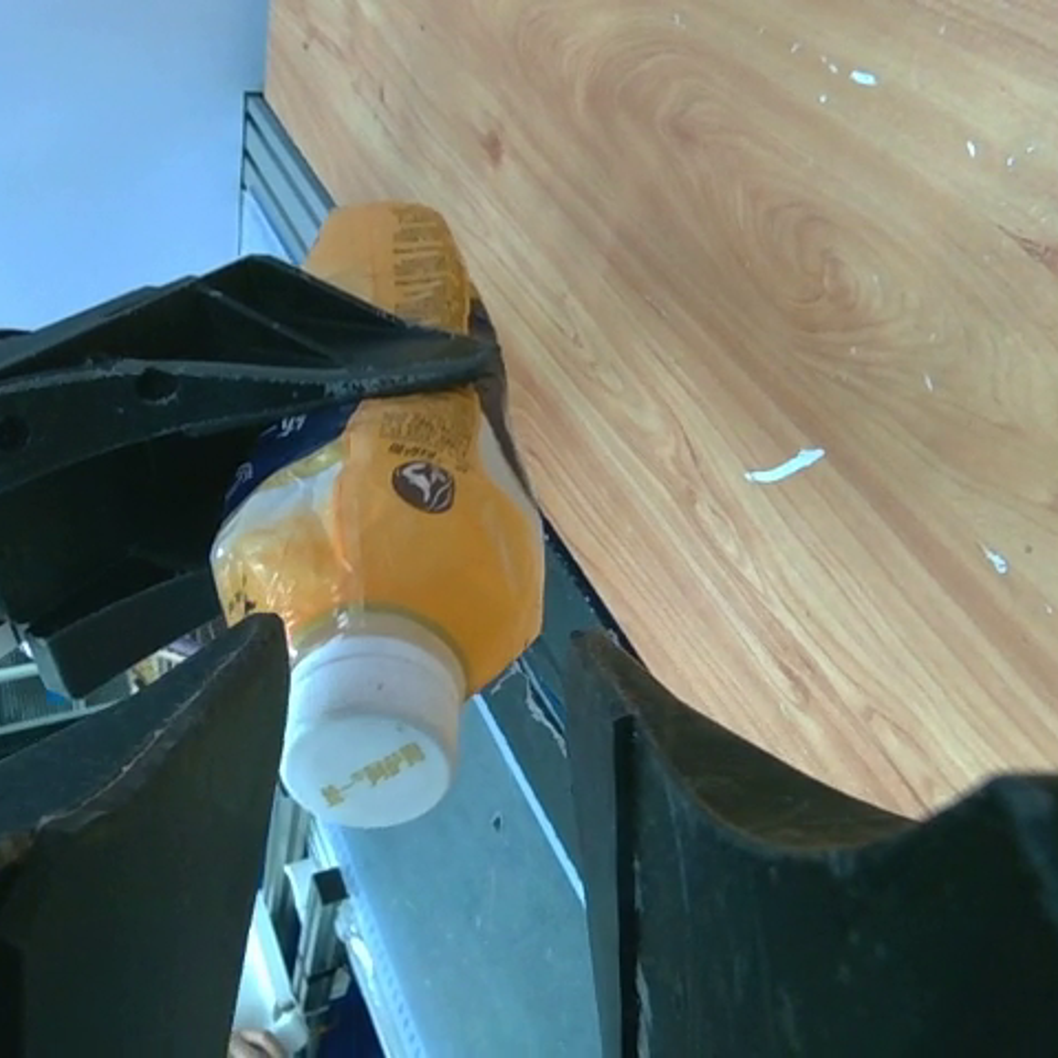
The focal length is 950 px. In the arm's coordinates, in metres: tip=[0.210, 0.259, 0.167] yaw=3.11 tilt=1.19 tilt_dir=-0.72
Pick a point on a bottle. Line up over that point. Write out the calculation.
Bottle: at (382, 527)
Where the gripper would land: (1032, 520)
Error right in the image ≈ -0.028 m
Error up in the image ≈ 0.011 m
Image right, in the arm's axes = (cos(yaw), sin(yaw)) = (cos(3.11), sin(3.11)) = (-1.000, 0.032)
Image up, in the arm's axes = (-sin(yaw), cos(yaw)) = (-0.032, -1.000)
Move = error right * image right + error up * image up = -0.028 * (-1.000, 0.032) + 0.011 * (-0.032, -1.000) = (0.028, -0.012) m
New position = tip + move = (0.210, 0.259) + (0.028, -0.012) = (0.238, 0.247) m
Distance to move = sqrt(0.028^2 + (-0.012)^2) = 0.030 m
Lined up before moving (within 0.02 m)? 0.030 >= 0.02, so no
